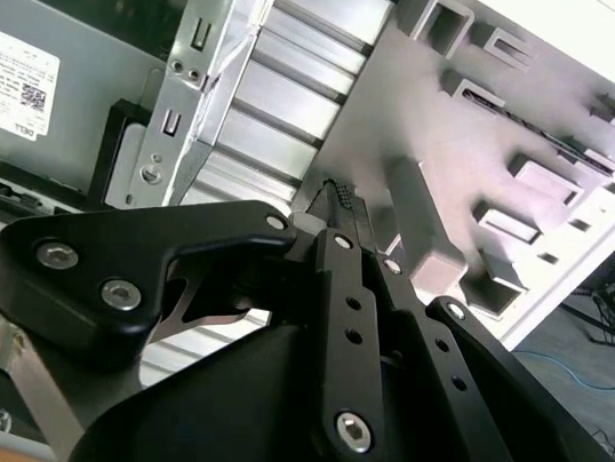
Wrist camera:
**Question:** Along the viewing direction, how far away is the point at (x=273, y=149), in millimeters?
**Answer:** I'd say 371 mm.

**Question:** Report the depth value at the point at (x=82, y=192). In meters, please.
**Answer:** Somewhere near 0.22 m.

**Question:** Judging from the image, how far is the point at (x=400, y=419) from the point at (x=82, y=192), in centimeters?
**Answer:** That's roughly 19 cm.

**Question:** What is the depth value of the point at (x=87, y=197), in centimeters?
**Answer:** It's about 21 cm away.

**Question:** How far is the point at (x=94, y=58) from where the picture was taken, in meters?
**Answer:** 0.19 m from the camera.

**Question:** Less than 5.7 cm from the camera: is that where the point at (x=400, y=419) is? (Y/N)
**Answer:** N.

